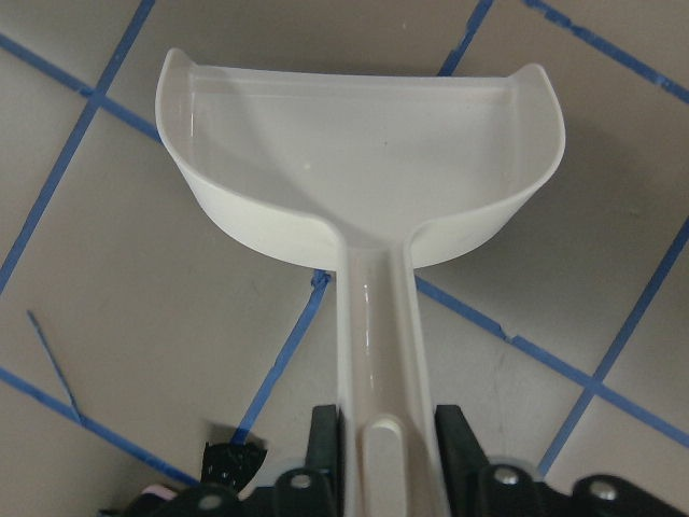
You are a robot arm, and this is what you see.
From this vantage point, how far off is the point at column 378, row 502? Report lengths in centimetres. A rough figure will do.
10 cm
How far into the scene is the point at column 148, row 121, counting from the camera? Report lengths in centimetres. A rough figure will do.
41 cm
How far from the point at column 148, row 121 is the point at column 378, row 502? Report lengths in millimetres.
390 mm
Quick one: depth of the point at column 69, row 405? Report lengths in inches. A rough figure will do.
17 in
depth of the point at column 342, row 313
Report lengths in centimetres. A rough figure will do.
17 cm
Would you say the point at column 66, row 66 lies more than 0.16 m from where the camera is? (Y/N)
Y
